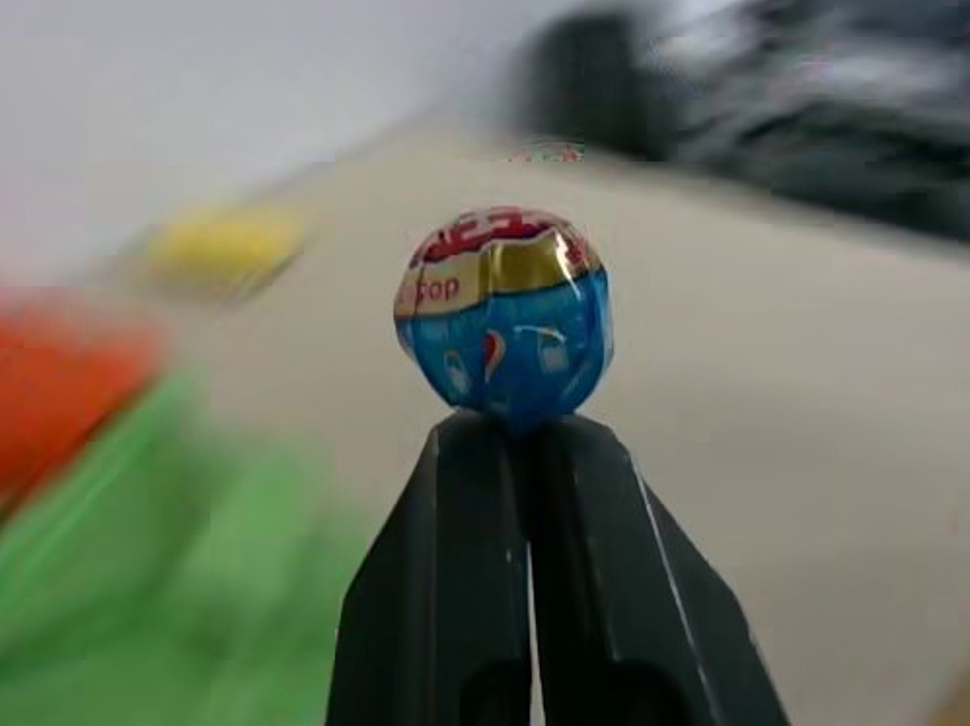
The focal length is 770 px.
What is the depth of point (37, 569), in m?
0.351
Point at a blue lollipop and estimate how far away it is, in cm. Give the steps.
Pixel: (507, 318)
Endpoints: (394, 316), (610, 316)
Size in the image = 610 − 394 = 216 px
Real size ≈ 2.6 cm
Distance from the camera = focal length × real size / size in the image = 770 × 2.6 / 216 = 9.3 cm
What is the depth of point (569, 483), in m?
0.076
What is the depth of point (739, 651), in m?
0.063
